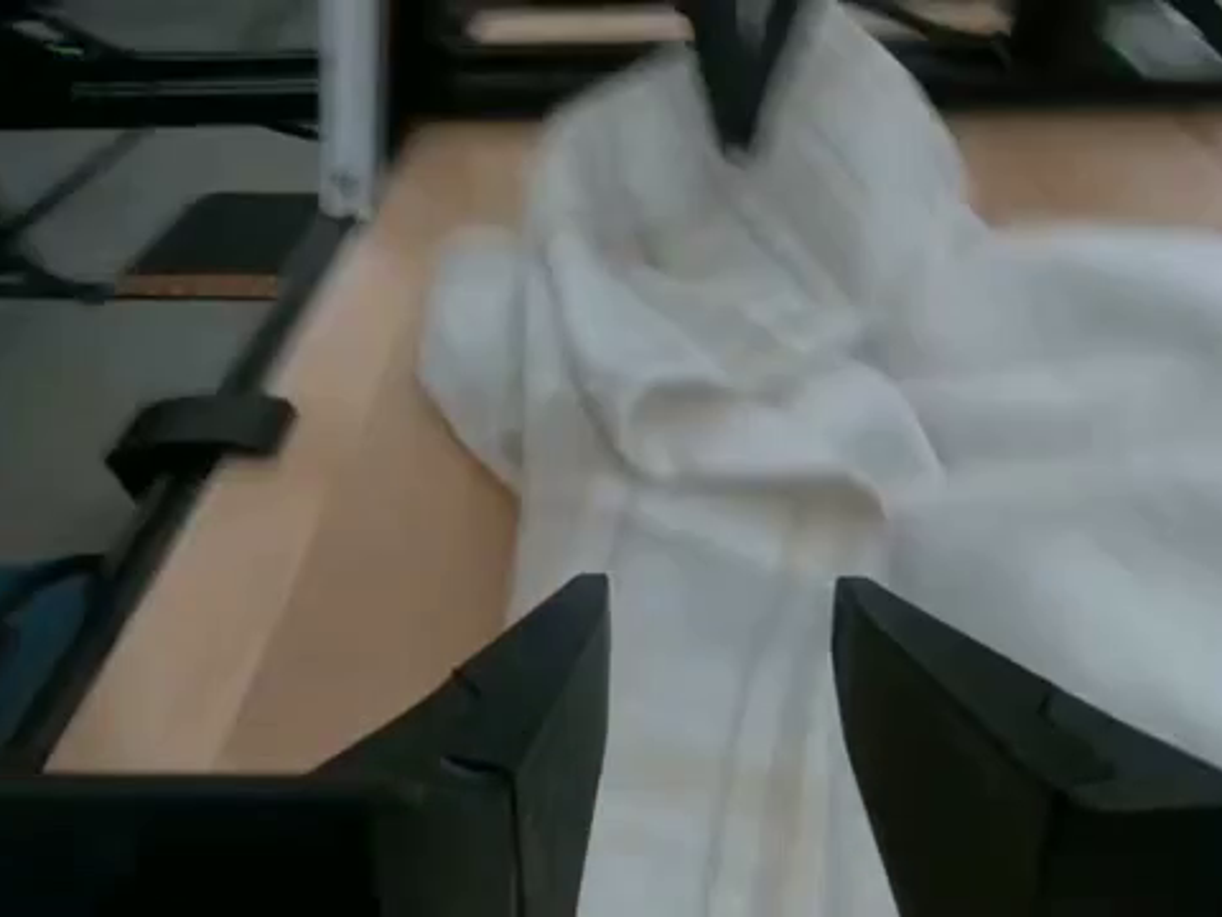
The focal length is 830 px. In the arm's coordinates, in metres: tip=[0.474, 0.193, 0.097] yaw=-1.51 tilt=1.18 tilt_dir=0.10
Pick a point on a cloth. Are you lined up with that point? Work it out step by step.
Cloth: pixel (793, 383)
Going straight down, the gripper lands at: (739, 890)
Error right in the image ~ 0.030 m
Error up in the image ~ 0.148 m
Image right, in the arm's axes = (cos(yaw), sin(yaw)) = (cos(-1.51), sin(-1.51)) = (0.061, -0.998)
Image up, in the arm's axes = (-sin(yaw), cos(yaw)) = (0.998, 0.061)
Move = error right * image right + error up * image up = 0.030 * (0.061, -0.998) + 0.148 * (0.998, 0.061) = (0.150, -0.021) m
Target = tip + move = (0.474, 0.193) + (0.150, -0.021) = (0.624, 0.172) m
Distance to move = sqrt(0.150**2 + (-0.021)**2) = 0.151 m
Lined up (within 0.02 m)? 0.151 >= 0.02, so no
